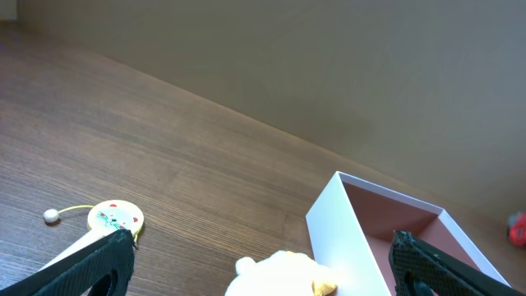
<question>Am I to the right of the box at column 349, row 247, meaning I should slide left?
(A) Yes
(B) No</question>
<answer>(B) No</answer>
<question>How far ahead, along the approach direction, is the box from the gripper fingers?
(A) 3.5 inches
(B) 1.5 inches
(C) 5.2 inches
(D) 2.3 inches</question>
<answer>(C) 5.2 inches</answer>
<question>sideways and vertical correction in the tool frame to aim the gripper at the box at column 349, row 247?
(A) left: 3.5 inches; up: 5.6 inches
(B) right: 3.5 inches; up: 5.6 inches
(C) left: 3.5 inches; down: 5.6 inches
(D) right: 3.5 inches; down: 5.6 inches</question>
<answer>(D) right: 3.5 inches; down: 5.6 inches</answer>
